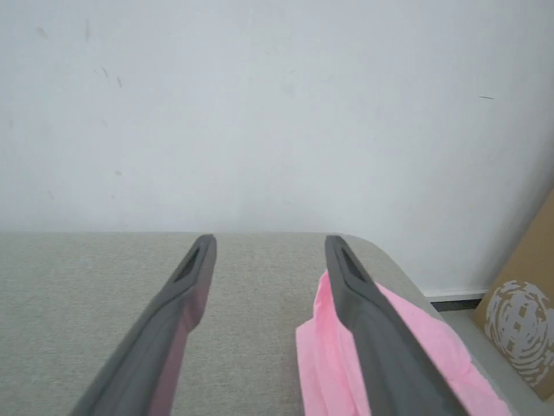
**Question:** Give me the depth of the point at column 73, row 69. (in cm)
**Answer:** 40.4 centimeters

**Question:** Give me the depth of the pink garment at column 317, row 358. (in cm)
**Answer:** 21.4 centimeters

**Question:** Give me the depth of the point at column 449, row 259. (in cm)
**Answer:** 72.2 centimeters

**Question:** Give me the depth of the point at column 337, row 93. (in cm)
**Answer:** 47.7 centimeters

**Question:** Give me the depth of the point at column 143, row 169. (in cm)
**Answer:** 49.7 centimeters

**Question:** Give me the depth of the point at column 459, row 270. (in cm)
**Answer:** 75.1 centimeters

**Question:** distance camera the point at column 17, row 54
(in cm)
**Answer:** 38.4 centimeters

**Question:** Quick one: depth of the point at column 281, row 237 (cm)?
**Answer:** 44.4 centimeters

